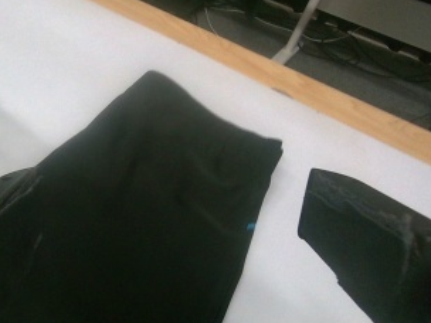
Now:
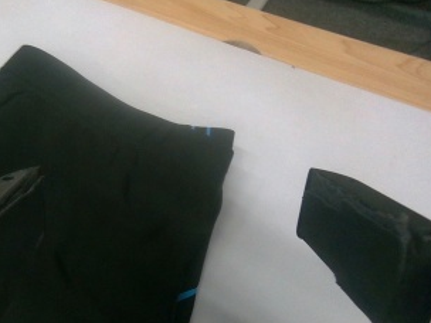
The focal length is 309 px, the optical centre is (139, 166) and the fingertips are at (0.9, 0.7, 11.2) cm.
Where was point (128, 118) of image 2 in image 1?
[216, 125]
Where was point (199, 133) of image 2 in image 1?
[260, 141]
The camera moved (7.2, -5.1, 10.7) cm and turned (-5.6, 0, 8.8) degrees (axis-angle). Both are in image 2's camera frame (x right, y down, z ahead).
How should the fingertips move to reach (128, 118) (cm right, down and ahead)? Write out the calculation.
Match in image 1: (216, 125)
Lens distortion: small
Corrected for the turn = (216, 125) rotated by (5.6, 0, -8.8) degrees = (208, 82)
Disparity in x = 208 - 128 = 80 px
Pixels from centre = 208 - 139 = 69 px
Depth = (focal length × move right - pixels from centre × move ahead) / disparity = (309 × 7.2 - 69 × 10.7) / 80 = (2224.8 - 738.3) / 80 = 1486.5 / 80 = 18.6 cm
Right of the camera = (x - centre x) × depth / focal length = (128 - 139) × 18.6 / 309 = -0.7 cm
Down from the camera = (y - centre y) × depth / focal length = (118 - 166) × 18.6 / 309 = -2.9 cm
From the fingertips = (right, down, depth) - fingertips = (-0.7, -2.9, 18.6) - (0.9, 0.7, 11.2) = (-1.6, -3.6, 7.4) cm
If I closed now, would that point be between the fingertips? no
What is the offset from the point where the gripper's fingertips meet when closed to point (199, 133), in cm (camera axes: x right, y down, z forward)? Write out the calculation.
Match in image 1: (260, 141)
Lens distortion: small
Corrected for the turn = (260, 141) rotated by (5.6, 0, -8.8) degrees = (254, 92)
Disparity in x = 254 - 199 = 55 px
Pixels from centre = 254 - 139 = 115 px
Depth = (focal length × move right - pixels from centre × move ahead) / disparity = (309 × 7.2 - 115 × 10.7) / 55 = (2224.8 - 1230.5) / 55 = 994.3 / 55 = 18.1 cm
Right of the camera = (x - centre x) × depth / focal length = (199 - 139) × 18.1 / 309 = 3.5 cm
Down from the camera = (y - centre y) × depth / focal length = (133 - 166) × 18.1 / 309 = -1.9 cm
From the fingertips = (right, down, depth) - fingertips = (3.5, -1.9, 18.1) - (0.9, 0.7, 11.2) = (2.6, -2.6, 6.9) cm
If I closed now, would that point be between the fingertips? no
